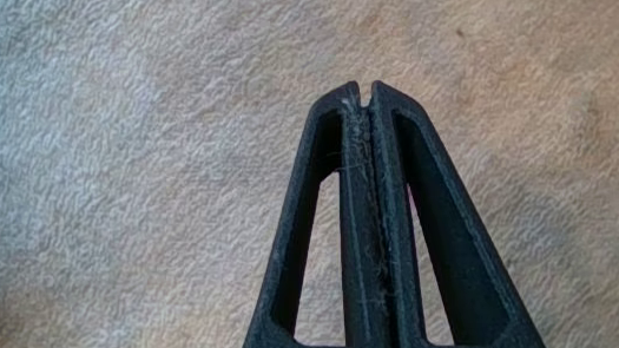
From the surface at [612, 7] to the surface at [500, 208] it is 190 millimetres.
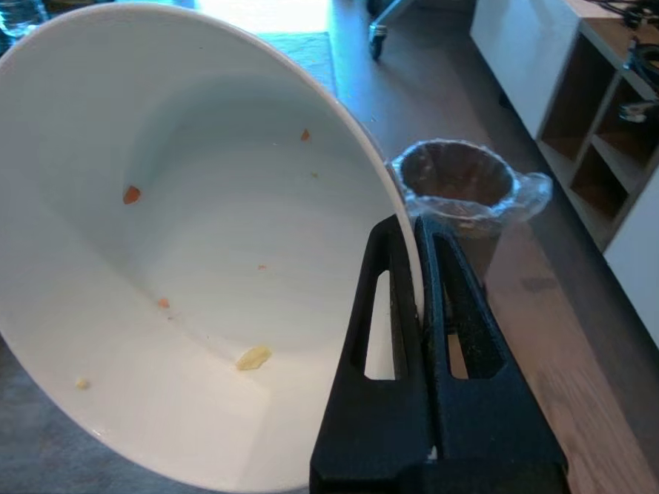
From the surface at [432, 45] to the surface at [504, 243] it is 999 millimetres.
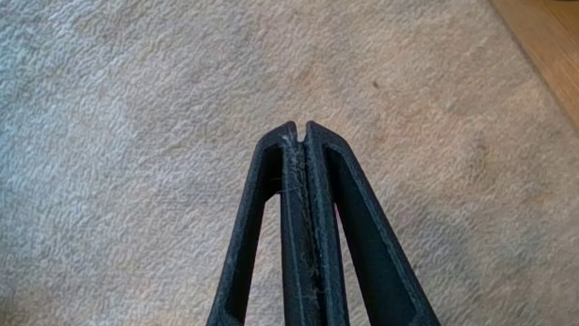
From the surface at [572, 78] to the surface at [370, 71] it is 214 millimetres.
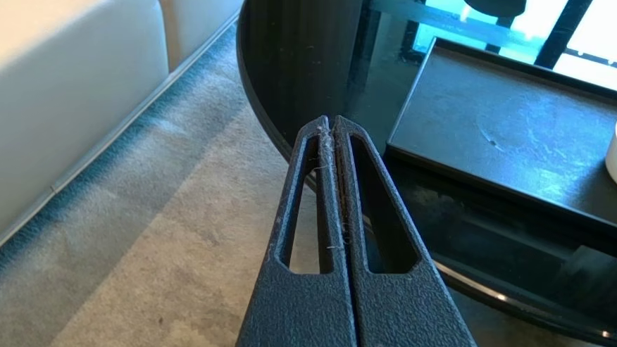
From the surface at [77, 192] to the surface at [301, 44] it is 643 millimetres.
